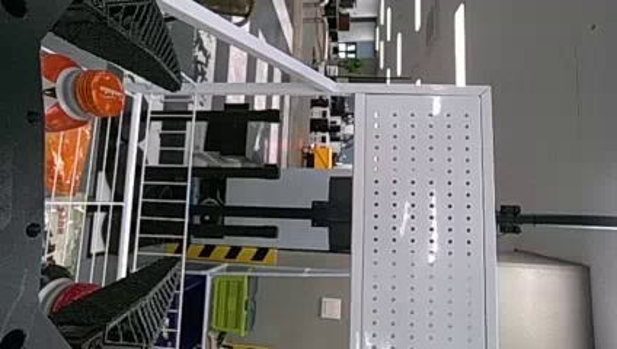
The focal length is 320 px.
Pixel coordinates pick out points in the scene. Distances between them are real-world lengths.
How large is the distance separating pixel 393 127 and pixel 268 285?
6.037ft

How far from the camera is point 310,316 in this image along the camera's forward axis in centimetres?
199.6

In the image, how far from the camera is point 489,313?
41.2cm

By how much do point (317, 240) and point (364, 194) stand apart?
165.8cm

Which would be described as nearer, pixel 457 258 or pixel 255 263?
pixel 457 258

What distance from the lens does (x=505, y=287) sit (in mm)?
1902

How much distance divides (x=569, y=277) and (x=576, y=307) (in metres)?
0.173

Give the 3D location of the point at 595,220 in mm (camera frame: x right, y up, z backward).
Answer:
(1099, -181, -1194)

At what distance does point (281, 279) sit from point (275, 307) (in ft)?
0.582

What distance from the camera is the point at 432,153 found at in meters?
0.438

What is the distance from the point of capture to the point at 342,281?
2.006 metres

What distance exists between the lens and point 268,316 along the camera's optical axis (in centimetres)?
202.8

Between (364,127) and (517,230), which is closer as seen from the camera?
(364,127)

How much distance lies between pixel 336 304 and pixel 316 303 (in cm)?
12.9

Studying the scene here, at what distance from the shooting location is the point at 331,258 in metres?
2.060

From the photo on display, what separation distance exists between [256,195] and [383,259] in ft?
5.775

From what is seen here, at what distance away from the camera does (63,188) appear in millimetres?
486

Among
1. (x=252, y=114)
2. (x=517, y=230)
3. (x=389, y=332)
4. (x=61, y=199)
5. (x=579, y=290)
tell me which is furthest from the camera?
(x=579, y=290)

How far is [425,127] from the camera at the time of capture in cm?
44.3

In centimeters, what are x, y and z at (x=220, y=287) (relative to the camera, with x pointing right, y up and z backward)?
(-50.1, -64.9, -178.5)

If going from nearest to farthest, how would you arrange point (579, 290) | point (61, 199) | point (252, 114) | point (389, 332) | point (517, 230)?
point (389, 332) < point (61, 199) < point (517, 230) < point (252, 114) < point (579, 290)

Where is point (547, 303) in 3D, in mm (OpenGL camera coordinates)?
(1425, -776, -1859)

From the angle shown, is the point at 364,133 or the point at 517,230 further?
the point at 517,230
